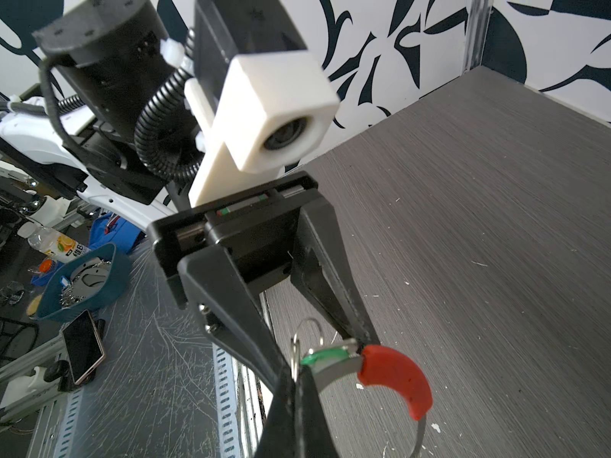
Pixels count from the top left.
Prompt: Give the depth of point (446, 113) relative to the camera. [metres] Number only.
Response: 0.641

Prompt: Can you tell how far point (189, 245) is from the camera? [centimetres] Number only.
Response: 13.0

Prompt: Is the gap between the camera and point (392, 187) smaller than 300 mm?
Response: no

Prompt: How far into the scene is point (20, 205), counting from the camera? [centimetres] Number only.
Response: 92.9

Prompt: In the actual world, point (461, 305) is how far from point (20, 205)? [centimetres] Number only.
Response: 144.5

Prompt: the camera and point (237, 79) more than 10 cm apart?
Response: no

